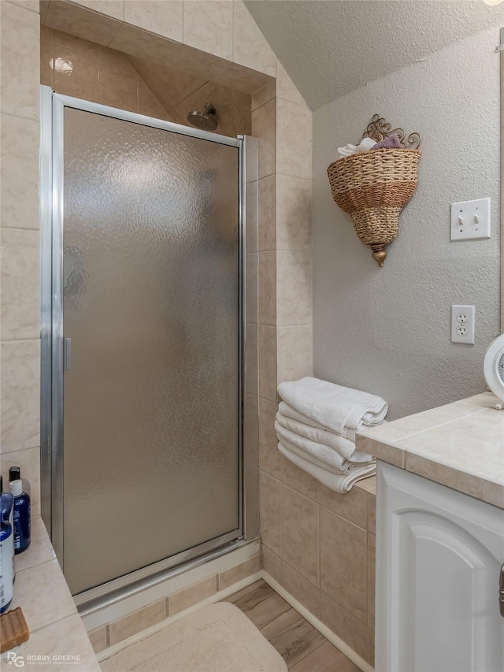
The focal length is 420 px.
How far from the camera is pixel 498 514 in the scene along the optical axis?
0.65m

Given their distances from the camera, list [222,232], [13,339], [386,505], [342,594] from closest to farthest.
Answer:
[386,505] < [13,339] < [342,594] < [222,232]

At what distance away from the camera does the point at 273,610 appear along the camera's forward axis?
1.61 metres

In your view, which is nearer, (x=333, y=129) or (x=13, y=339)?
(x=13, y=339)

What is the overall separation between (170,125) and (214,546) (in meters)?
1.64

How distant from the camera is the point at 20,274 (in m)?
1.20

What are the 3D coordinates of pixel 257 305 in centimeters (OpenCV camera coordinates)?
(2, -13, 176)

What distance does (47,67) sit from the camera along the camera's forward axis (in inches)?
78.5

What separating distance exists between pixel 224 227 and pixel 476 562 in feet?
4.51

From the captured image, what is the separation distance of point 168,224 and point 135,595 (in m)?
1.33

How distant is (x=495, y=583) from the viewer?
654 mm

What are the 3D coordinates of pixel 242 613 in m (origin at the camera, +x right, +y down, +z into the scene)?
(-0.03, 1.06, 1.59)

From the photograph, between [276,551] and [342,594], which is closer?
[342,594]

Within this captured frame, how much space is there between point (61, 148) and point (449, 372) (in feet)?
4.53

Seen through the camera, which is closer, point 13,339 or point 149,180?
point 13,339

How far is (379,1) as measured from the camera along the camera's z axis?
1.27 meters

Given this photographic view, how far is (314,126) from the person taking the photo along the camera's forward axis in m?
1.72

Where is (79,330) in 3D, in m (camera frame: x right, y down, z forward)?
(-0.56, -0.02, 1.35)

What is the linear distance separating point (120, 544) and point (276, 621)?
0.65 metres

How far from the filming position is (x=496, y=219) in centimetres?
114

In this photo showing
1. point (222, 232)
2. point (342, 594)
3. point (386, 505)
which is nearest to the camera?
point (386, 505)

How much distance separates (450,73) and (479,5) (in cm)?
16

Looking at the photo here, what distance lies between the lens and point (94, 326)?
138cm
